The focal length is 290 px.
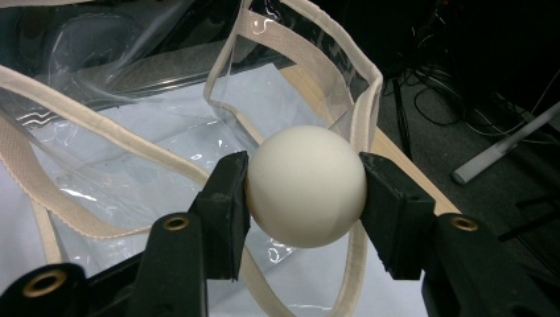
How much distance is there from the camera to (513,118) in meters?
1.494

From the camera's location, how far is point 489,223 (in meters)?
1.156

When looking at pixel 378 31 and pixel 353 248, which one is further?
pixel 378 31

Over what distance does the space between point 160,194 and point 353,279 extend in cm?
23.8

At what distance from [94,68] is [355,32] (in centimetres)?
149.6

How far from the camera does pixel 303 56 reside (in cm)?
28.0

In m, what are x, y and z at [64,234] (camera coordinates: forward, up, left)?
(0.274, -0.074, 0.207)

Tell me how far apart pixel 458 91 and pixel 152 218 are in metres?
1.731

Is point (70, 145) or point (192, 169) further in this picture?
point (70, 145)

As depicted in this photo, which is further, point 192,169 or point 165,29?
point 165,29

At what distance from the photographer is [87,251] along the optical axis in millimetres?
270

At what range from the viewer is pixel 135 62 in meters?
0.256

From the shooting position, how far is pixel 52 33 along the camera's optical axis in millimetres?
189

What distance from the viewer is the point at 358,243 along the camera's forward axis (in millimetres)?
157

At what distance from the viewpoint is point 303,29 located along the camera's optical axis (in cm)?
26.6

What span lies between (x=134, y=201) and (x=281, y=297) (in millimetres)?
184

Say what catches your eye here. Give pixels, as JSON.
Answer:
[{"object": "ball", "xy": [305, 185]}]

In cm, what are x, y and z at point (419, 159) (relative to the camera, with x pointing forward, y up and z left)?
(128.4, -0.5, -62.7)
